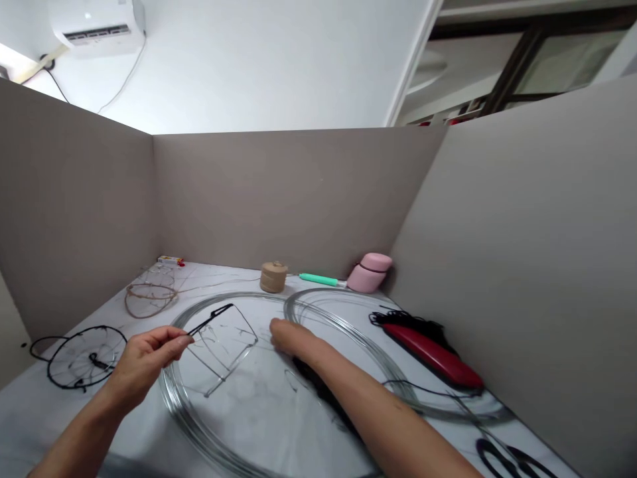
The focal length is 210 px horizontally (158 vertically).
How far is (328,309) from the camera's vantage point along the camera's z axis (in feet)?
2.22

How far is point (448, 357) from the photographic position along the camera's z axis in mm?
599

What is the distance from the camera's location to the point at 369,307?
75.7 centimetres

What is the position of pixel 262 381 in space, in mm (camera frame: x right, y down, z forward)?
(-90, 335, 382)

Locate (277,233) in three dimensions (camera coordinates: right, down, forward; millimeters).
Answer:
(-176, -35, 1073)

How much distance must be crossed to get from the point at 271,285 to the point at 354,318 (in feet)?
0.73

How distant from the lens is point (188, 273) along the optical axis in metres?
0.67

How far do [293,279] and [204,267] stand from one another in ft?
1.08

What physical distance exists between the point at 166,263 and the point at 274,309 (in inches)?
18.11

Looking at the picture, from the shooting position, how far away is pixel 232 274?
74.5 centimetres

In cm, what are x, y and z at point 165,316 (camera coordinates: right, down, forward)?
(-34.2, 26.2, 42.8)

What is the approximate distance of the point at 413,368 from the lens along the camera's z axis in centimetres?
56.3

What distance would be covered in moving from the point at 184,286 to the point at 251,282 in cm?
22.8

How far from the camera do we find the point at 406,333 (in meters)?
0.63

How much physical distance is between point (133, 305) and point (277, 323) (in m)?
0.38

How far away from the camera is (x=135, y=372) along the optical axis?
6.65 inches

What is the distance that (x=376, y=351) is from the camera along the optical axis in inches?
22.70
